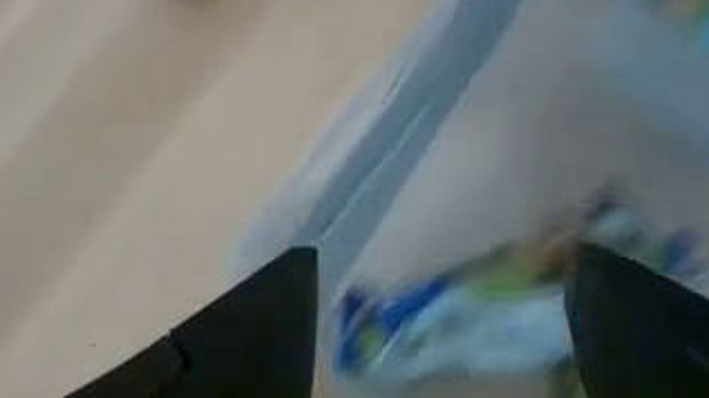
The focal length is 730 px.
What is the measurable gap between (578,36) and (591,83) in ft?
0.072

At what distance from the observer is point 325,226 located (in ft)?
0.959

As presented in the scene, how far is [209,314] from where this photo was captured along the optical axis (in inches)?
3.21

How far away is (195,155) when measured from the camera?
0.297 metres

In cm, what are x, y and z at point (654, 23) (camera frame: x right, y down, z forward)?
(12.9, -7.6, 30.6)

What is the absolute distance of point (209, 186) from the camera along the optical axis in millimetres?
294

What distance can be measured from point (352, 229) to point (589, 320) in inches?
7.92

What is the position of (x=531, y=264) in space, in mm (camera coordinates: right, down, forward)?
(60, 22, 250)

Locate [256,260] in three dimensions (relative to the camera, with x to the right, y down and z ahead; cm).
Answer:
(-3.9, 2.4, 29.0)

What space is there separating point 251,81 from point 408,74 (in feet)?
0.217

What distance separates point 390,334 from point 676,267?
10.1 cm

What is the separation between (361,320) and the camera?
0.873ft

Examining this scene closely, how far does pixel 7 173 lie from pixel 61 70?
4.8 cm

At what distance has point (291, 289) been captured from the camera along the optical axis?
0.089m

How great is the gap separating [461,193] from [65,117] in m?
0.166

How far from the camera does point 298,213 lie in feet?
0.962

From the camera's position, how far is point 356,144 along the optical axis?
29.9 centimetres

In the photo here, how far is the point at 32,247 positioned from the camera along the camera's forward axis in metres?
0.289
